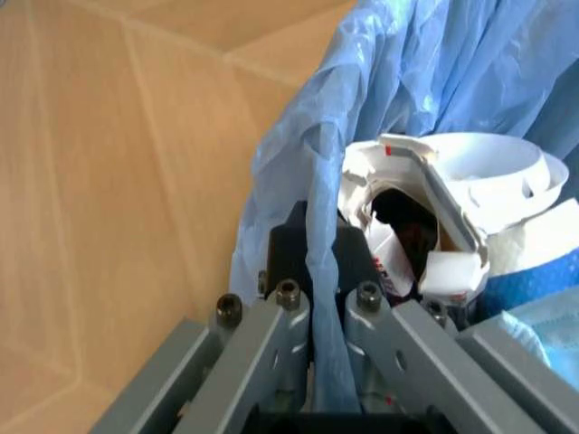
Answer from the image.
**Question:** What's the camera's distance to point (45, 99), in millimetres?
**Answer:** Its depth is about 461 mm.

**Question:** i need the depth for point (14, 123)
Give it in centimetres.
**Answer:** About 43.9 cm from the camera.

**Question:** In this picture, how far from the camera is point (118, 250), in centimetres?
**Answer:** It's about 36.9 cm away.

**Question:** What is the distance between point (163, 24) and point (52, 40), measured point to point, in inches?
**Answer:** Somewhere around 7.4 in.

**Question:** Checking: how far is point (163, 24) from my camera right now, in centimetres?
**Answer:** About 52.7 cm.

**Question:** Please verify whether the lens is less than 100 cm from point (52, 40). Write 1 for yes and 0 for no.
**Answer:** 1

